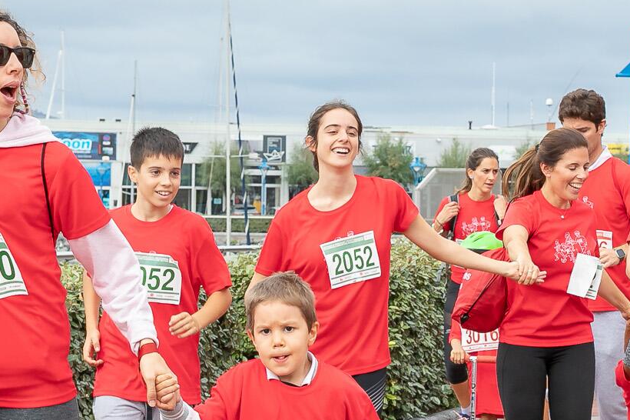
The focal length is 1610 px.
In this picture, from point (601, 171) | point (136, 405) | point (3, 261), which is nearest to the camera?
point (3, 261)

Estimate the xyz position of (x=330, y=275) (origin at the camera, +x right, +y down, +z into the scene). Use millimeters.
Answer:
(65, 268, 6631)

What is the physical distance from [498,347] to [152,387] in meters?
3.79

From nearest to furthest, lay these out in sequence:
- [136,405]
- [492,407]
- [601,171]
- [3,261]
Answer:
[3,261] < [136,405] < [601,171] < [492,407]

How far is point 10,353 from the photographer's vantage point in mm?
4441

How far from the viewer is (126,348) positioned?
21.5 feet

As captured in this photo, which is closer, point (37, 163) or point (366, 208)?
point (37, 163)

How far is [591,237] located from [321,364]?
3200mm

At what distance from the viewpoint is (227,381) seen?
4824 millimetres

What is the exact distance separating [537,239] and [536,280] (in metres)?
1.26

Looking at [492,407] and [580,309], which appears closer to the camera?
[580,309]

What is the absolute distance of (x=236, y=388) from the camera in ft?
15.8

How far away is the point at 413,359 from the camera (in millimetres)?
13657

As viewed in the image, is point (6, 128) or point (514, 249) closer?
point (6, 128)

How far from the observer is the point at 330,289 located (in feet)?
21.8

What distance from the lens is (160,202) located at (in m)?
6.71

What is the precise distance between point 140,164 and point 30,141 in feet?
6.88

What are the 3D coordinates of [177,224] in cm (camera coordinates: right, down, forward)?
(-57, 6, 669)

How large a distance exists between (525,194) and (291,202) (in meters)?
1.61

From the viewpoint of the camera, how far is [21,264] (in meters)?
4.50

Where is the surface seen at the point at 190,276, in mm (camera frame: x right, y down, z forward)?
(-522, 278, 6729)

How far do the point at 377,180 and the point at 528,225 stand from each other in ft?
3.91

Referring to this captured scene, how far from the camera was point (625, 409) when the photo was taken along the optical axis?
9.36 metres
